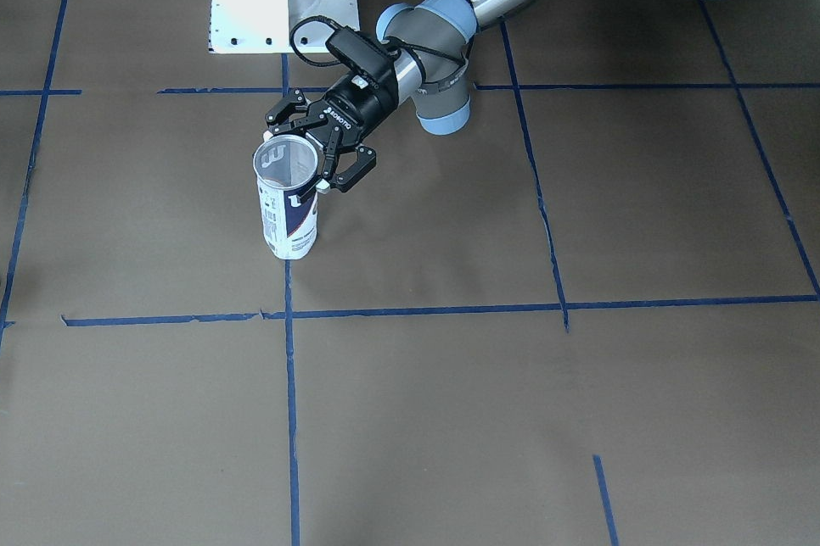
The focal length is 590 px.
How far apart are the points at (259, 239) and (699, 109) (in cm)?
79.6
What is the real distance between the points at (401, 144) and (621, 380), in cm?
47.9
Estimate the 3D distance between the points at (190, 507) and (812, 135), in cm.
116.7
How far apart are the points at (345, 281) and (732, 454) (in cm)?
56.7
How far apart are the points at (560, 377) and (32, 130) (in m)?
0.885
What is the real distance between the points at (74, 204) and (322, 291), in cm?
40.0
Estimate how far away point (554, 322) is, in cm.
84.6
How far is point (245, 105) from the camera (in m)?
0.974
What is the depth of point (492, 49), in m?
1.058
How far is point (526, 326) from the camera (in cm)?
84.2
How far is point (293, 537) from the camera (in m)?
0.720
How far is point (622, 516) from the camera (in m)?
0.746
